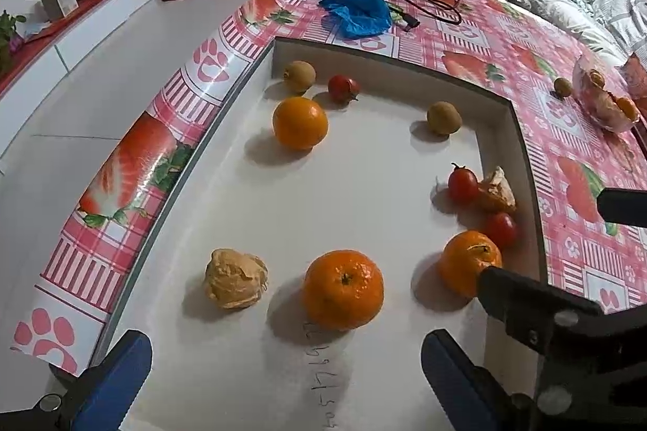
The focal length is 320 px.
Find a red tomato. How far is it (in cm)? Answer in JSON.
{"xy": [464, 189], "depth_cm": 17.6}
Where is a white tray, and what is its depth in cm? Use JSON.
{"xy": [242, 405], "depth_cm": 14.1}
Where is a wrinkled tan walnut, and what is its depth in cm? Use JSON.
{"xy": [236, 277], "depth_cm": 14.4}
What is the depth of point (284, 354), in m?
0.152
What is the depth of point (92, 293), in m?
0.160
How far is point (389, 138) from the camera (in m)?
0.217
